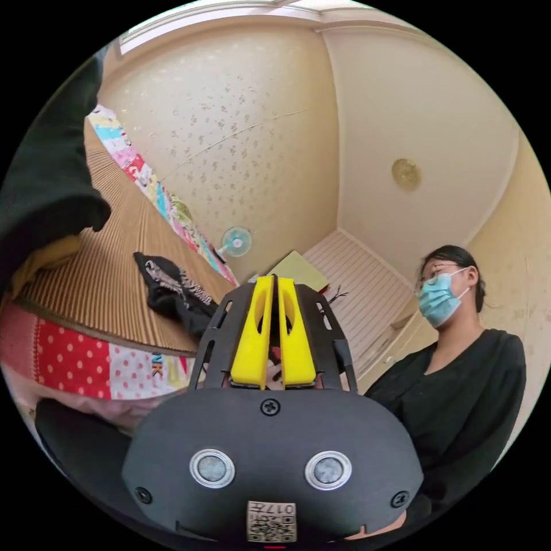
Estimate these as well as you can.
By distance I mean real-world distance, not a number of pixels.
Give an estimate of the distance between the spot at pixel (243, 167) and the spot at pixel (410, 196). The vector from the spot at pixel (243, 167) to the spot at pixel (410, 196) has a length of 2.542 m.
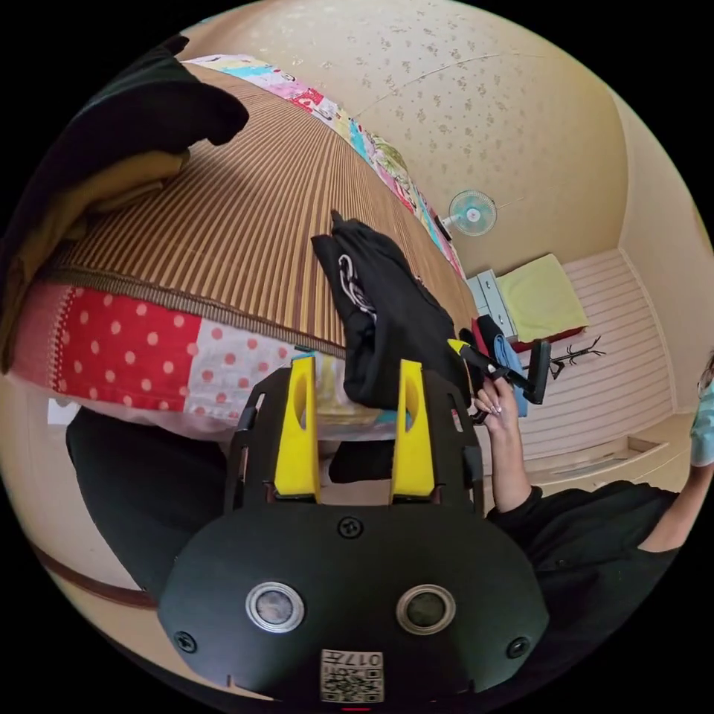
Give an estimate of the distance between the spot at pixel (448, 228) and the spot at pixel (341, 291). The vector from the spot at pixel (448, 228) to the spot at pixel (341, 291) has a length of 1.888 m.
